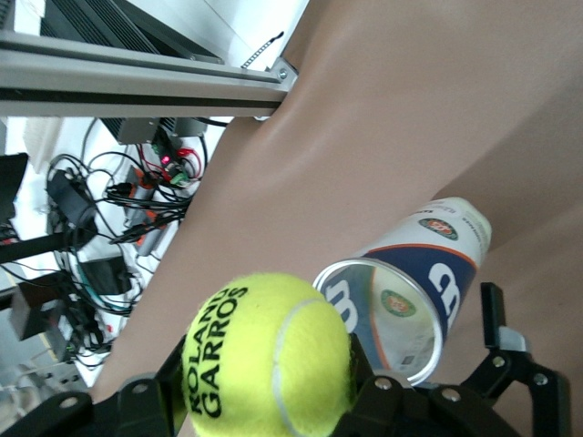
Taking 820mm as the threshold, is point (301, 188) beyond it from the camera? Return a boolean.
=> False
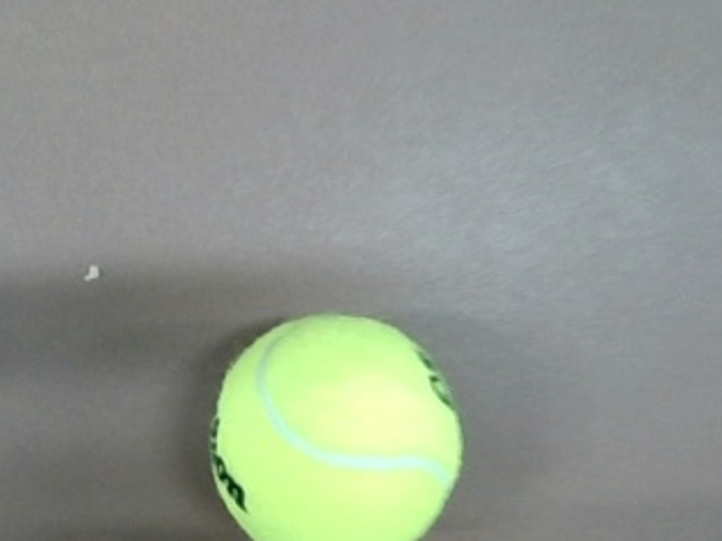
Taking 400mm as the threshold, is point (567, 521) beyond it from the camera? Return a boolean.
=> False
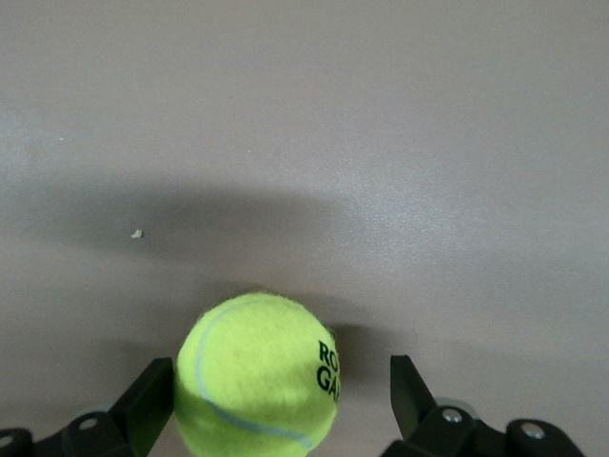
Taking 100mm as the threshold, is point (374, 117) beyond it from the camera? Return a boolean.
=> True
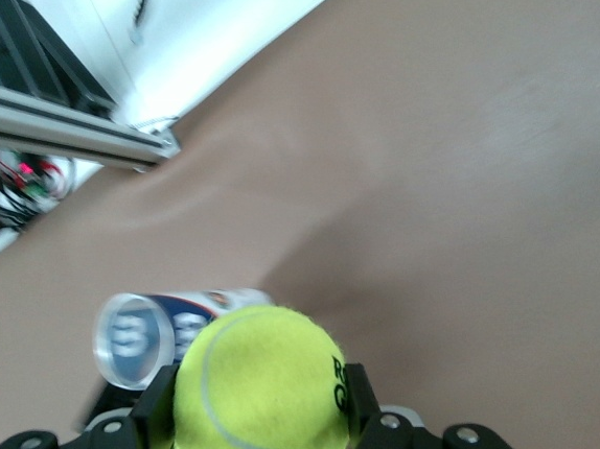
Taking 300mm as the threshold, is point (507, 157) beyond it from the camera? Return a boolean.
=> True
